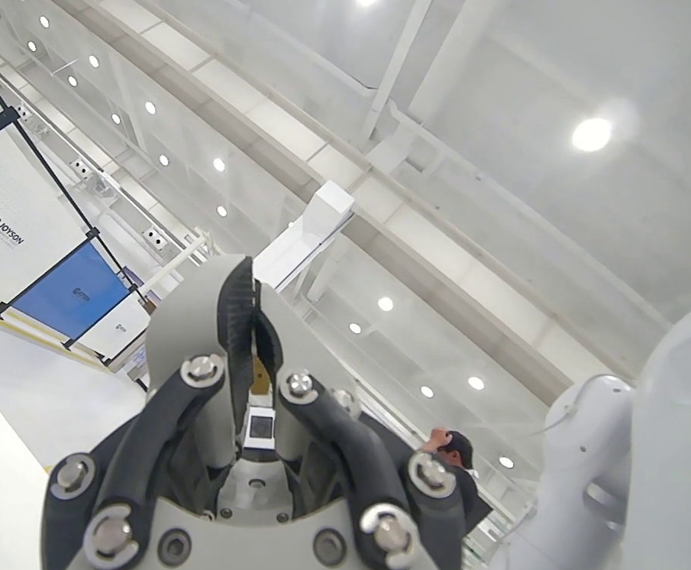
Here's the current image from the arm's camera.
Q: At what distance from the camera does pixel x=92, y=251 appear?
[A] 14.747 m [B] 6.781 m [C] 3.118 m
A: C
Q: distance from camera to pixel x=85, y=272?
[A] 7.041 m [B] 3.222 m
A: B
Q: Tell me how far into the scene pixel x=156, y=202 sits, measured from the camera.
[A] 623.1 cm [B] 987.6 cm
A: A
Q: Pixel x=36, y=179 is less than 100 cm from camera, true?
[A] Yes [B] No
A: B
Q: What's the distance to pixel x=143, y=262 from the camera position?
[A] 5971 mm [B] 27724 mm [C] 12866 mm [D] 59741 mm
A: A
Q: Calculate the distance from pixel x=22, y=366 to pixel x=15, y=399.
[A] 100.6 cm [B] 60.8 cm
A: B
